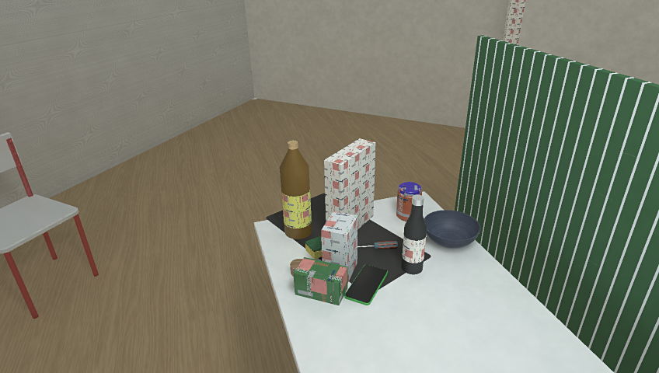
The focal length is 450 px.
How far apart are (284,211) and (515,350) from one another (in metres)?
0.73

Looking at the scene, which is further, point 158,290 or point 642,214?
point 158,290

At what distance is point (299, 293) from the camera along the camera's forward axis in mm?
1178

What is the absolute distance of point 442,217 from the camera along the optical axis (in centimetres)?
143.7

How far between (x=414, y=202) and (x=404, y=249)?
14.9cm

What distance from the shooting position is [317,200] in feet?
5.32

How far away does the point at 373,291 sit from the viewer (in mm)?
1179

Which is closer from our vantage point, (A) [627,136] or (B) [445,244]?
(A) [627,136]

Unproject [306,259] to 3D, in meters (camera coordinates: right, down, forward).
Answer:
(-0.062, 0.195, 1.201)

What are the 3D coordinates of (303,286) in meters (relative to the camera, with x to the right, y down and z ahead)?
(-0.068, 0.259, 1.161)

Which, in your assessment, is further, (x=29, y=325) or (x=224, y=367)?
(x=29, y=325)

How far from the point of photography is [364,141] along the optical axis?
1.40m

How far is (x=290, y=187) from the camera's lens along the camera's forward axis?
52.11 inches

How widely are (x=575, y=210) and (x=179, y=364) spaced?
1.81 metres

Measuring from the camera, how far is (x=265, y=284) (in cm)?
258.4

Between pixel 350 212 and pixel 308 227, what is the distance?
0.467 ft

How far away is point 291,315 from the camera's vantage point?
112.1 cm
